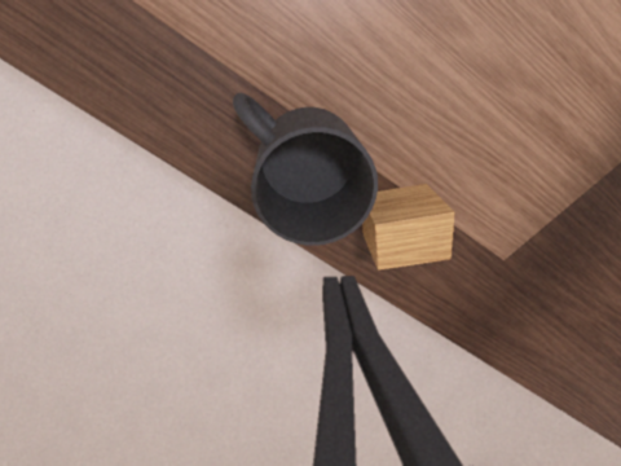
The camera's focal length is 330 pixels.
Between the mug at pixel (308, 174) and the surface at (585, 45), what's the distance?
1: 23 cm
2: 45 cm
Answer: 1
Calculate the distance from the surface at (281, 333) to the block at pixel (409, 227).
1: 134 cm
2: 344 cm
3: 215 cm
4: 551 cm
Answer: 1
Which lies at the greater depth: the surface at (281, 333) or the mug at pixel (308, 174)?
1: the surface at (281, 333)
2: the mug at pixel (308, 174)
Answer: 1
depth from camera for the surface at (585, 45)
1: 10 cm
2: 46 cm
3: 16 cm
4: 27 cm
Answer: 4
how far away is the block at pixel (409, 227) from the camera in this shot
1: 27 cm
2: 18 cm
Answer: 1
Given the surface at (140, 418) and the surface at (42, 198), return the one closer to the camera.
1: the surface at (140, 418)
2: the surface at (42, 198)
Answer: 2
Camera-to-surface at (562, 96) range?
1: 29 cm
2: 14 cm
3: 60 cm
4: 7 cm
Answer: 1
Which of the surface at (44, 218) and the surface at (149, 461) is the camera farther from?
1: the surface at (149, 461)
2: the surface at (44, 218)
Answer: 1
